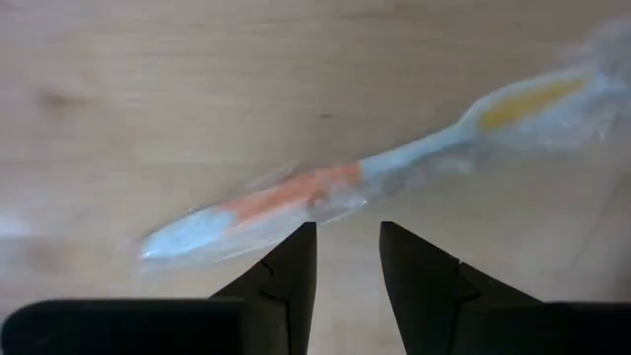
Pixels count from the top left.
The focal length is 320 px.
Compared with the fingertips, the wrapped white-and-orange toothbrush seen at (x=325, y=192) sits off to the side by 0.7 cm left.
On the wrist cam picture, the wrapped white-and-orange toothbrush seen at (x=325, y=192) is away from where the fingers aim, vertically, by 0.8 cm up.
